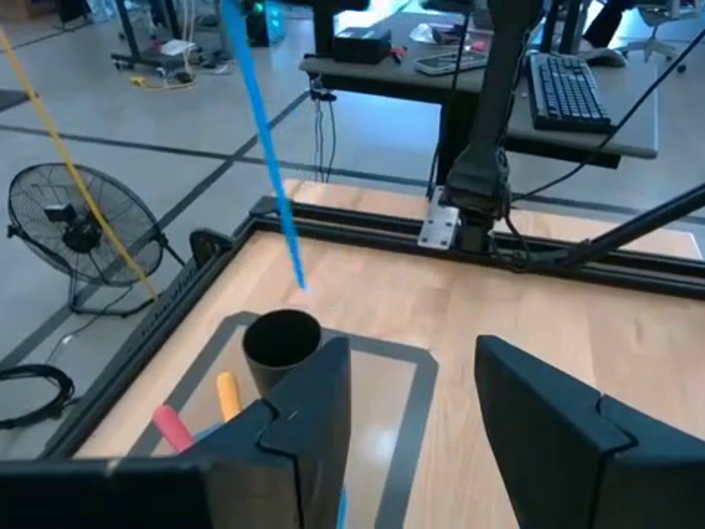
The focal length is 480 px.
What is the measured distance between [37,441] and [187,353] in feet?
3.972

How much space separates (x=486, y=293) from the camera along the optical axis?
26.99 inches

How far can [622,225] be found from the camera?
2.118 feet

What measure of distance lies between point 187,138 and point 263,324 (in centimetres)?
308.6

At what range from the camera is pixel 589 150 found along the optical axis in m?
0.918

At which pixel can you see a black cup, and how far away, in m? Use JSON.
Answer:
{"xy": [282, 341], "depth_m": 0.495}

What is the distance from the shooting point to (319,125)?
321.2 centimetres

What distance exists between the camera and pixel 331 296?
68.9 centimetres

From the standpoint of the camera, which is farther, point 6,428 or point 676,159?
point 676,159

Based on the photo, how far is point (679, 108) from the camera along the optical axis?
3.467 meters

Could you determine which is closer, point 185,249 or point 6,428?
point 6,428

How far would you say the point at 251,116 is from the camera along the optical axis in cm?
351.1

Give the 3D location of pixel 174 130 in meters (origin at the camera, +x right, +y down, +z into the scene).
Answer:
(-1.254, -0.945, 3.381)

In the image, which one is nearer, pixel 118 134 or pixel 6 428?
pixel 6 428

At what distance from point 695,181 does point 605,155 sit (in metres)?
2.254

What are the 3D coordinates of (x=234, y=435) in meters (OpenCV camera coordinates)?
(-0.016, 0.023, 0.063)

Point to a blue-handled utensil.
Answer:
(263, 140)

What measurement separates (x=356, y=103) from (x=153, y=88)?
177.5 cm

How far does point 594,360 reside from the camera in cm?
58.1
